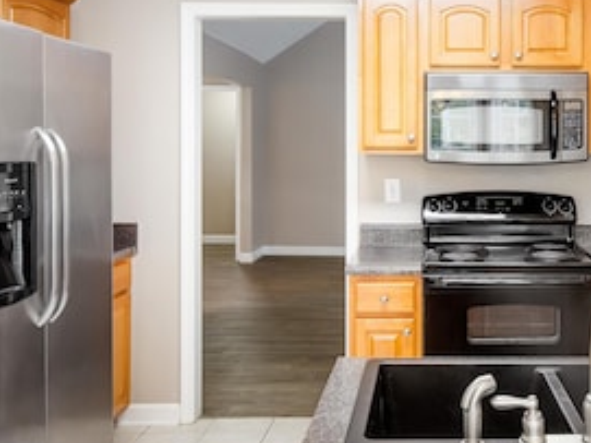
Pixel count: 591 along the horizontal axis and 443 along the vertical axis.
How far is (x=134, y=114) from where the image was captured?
142 inches

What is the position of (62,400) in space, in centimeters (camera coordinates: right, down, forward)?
(-77, 59, 262)

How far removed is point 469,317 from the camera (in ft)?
9.36

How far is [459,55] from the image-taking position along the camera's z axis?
9.94ft

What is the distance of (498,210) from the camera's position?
3317mm

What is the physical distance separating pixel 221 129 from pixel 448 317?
22.6 feet

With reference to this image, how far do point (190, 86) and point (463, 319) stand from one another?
1.78m

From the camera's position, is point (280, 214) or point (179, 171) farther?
point (280, 214)

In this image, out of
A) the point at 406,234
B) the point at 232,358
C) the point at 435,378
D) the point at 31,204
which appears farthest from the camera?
the point at 232,358

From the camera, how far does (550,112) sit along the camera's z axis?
292 centimetres

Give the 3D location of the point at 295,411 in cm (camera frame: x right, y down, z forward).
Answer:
(3, 98, 381)

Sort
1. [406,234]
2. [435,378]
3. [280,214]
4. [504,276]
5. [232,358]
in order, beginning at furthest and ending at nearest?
[280,214], [232,358], [406,234], [504,276], [435,378]

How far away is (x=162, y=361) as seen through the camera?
3.71m

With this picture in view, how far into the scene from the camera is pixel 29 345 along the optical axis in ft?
7.89

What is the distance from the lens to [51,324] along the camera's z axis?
2510 millimetres

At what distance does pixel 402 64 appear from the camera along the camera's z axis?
3084 millimetres

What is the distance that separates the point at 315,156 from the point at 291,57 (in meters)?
1.22

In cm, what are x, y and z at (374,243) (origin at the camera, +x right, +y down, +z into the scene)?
(41, 10, 352)

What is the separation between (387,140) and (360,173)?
39cm

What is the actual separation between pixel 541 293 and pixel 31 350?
6.10ft

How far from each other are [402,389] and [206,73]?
5535 mm

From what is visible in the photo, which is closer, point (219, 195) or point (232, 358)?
point (232, 358)

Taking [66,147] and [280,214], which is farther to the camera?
[280,214]
